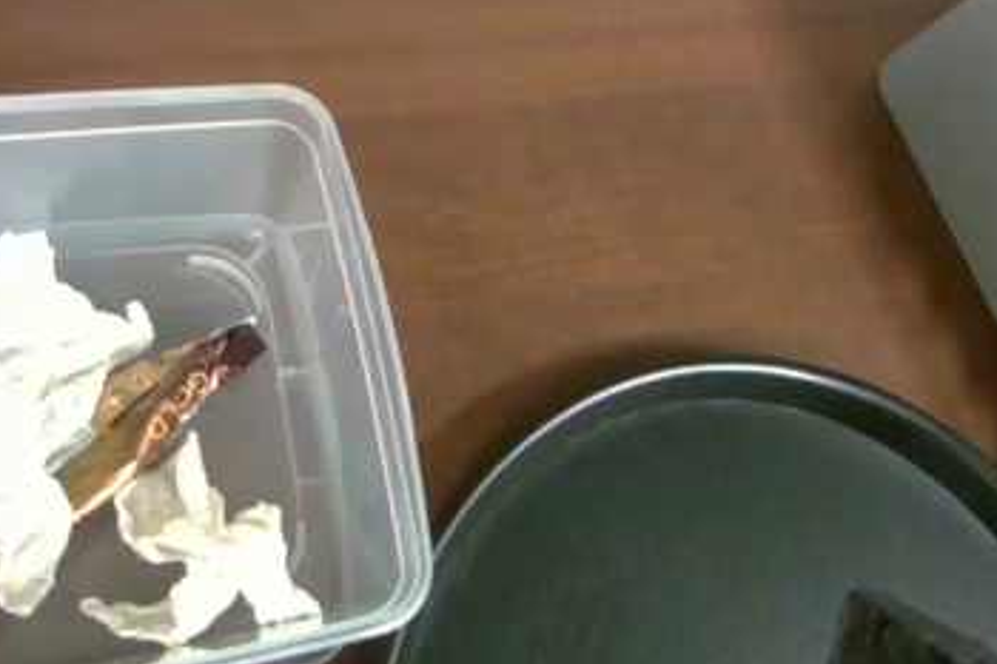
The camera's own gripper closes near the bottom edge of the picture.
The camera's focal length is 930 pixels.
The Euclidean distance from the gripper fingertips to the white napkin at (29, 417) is 0.27 m.
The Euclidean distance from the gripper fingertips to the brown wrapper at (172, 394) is 0.27 m.
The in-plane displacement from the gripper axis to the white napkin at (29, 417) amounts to 0.13 m to the left and 0.10 m down.
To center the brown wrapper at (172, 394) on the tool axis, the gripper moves 0.08 m to the left and 0.11 m down.
